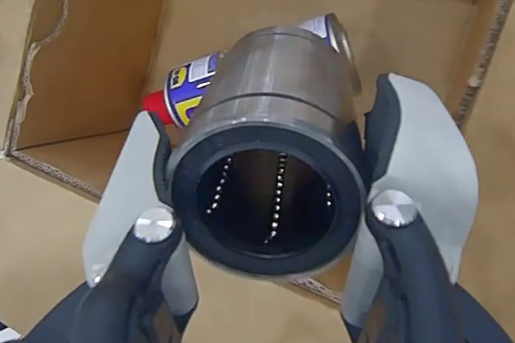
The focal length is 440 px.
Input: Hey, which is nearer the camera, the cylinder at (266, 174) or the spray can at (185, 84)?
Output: cylinder
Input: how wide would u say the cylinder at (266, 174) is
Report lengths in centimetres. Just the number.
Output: 5
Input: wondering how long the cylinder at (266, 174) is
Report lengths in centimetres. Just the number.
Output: 7
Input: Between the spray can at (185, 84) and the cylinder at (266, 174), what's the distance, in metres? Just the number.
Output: 0.27
